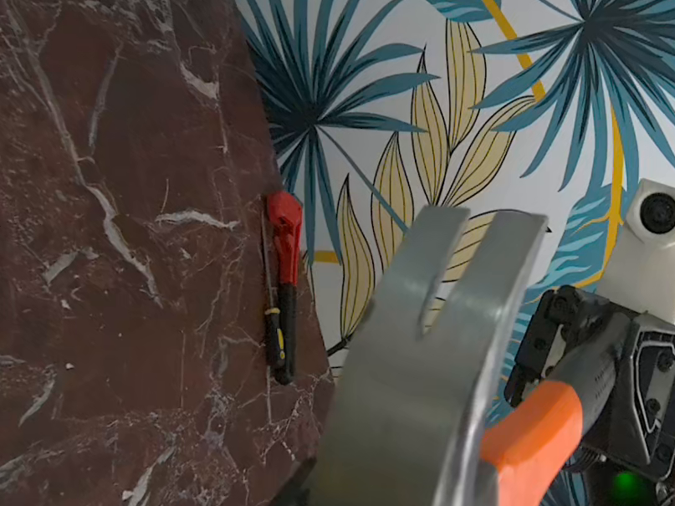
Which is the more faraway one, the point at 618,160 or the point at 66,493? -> the point at 618,160
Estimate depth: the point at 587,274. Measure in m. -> 0.716m
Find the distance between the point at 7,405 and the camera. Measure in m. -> 0.438m
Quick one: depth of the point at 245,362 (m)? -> 0.665m
